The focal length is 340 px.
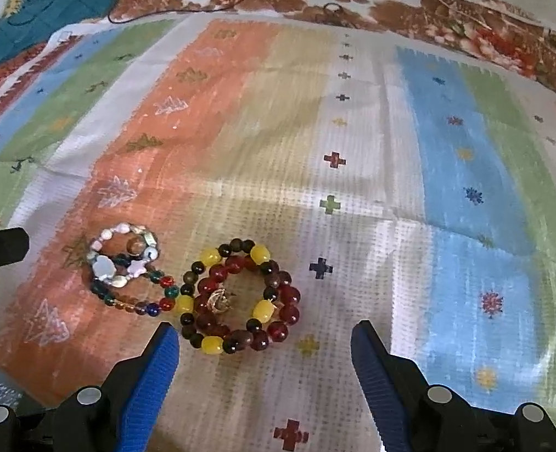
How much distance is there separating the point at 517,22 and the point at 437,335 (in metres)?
0.82

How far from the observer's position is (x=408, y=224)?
25.5 cm

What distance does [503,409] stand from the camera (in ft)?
0.56

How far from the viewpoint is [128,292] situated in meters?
0.23

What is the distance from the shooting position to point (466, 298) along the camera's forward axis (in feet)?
0.73

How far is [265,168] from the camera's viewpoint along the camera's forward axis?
0.955ft

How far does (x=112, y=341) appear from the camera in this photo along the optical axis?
20.2cm

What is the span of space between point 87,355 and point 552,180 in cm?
51.2

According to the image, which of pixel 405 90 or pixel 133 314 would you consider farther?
pixel 405 90

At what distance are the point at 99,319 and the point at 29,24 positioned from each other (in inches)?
30.68

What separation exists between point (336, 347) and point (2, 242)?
20.1cm

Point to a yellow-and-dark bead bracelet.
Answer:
(241, 298)

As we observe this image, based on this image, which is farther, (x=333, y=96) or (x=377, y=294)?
(x=333, y=96)

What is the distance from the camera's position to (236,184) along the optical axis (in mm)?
280

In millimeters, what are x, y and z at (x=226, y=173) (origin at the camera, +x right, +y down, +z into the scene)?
(-44, -45, 288)

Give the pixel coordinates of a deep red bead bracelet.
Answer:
(271, 306)

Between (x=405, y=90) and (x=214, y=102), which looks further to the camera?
(x=405, y=90)

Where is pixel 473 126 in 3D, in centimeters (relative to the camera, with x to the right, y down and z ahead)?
(24.3, -12.7, 35.8)

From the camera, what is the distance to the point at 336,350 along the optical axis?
200 mm
